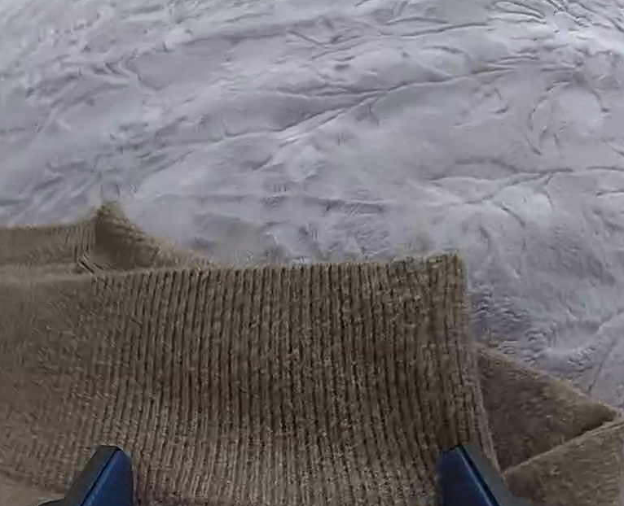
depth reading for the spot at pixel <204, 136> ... 199 millimeters
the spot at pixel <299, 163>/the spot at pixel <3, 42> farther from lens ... The spot at pixel <3, 42>
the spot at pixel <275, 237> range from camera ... 161 millimeters
